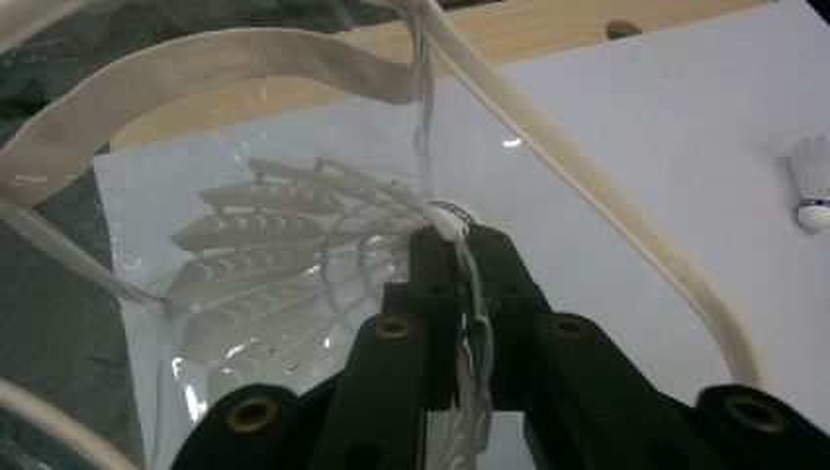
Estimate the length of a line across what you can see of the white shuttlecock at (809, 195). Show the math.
Actual size: about 8.2 cm
Edges: (809, 140), (809, 228)
Apparent size = 228 - 140 = 88 px
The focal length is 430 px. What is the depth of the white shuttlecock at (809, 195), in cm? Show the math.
Depth = focal length * actual size / apparent size = 430 * 8.2 / 88 = 40.1 cm
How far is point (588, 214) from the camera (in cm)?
37.0
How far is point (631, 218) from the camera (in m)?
0.159
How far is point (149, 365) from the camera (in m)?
0.291
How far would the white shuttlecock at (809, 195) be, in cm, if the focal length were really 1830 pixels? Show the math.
Depth = focal length * actual size / apparent size = 1830 * 8.2 / 88 = 170.5 cm
